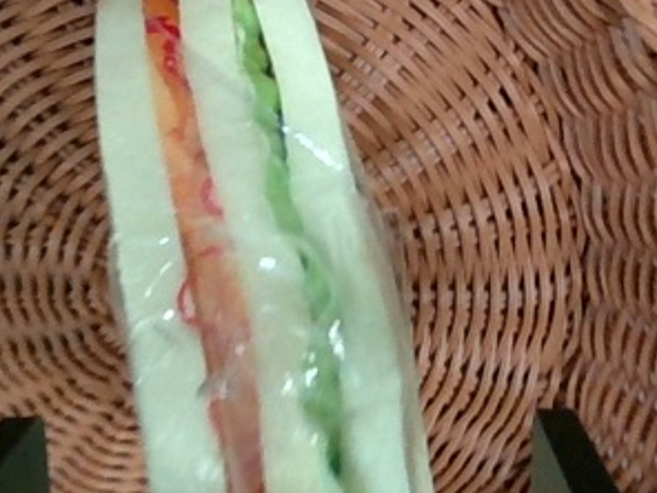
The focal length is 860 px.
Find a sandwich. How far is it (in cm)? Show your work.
Position in the image: (258, 305)
Edges: (127, 346), (401, 304)
Size in the image = √((401 - 127)² + (346 - 304)²) = 277 px
Physical size ≈ 5.1 cm
Distance = focal length · physical size / size in the image = 860 · 5.1 / 277 = 15.8 cm
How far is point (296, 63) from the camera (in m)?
0.184
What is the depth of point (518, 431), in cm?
25.2
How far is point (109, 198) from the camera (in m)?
0.165
